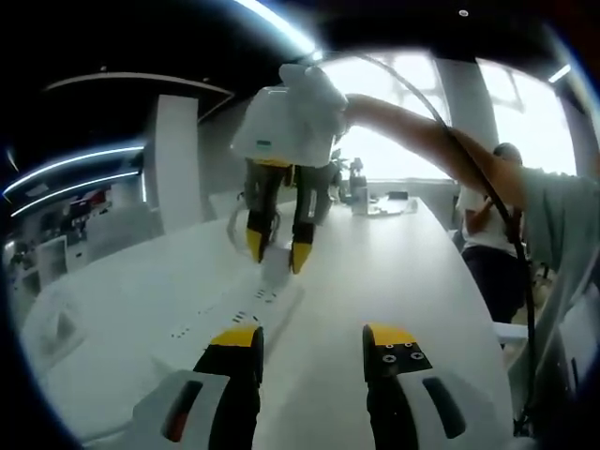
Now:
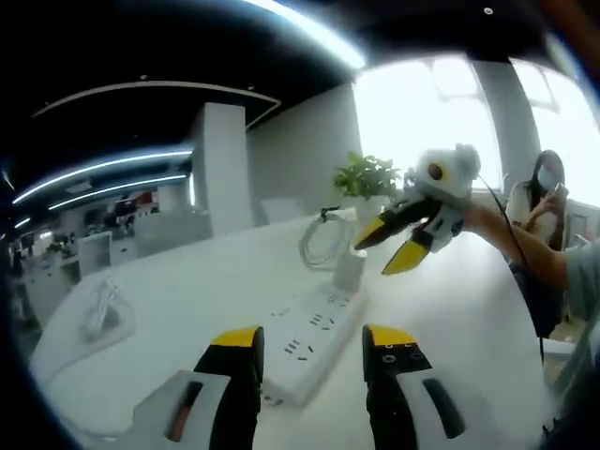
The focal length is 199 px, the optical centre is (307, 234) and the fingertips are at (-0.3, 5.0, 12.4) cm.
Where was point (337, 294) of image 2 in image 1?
[265, 287]
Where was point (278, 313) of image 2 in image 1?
[204, 311]
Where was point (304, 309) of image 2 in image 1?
[230, 303]
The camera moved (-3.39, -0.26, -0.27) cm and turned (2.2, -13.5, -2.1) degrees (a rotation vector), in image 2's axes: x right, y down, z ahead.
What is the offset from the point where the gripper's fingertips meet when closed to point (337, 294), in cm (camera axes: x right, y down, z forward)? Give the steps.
Match in image 1: (265, 287)
Lens distortion: too large to triangulate
Depth ~ 24.4 cm
Right of the camera ~ 3.8 cm
Down from the camera ~ 7.7 cm
From the fingertips = (right, down, depth) - fingertips = (3.8, 7.7, 24.4) - (-0.3, 5.0, 12.4) = (4.1, 2.7, 12.0) cm
Is that point where the fingertips would close? no
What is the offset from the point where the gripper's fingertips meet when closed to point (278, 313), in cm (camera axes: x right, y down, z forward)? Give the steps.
Match in image 1: (204, 311)
Lens distortion: too large to triangulate
Depth ~ 21.0 cm
Right of the camera ~ -3.2 cm
Down from the camera ~ 8.9 cm
From the fingertips = (right, down, depth) - fingertips = (-3.2, 8.9, 21.0) - (-0.3, 5.0, 12.4) = (-2.9, 3.9, 8.6) cm
Is that point where the fingertips would close? no
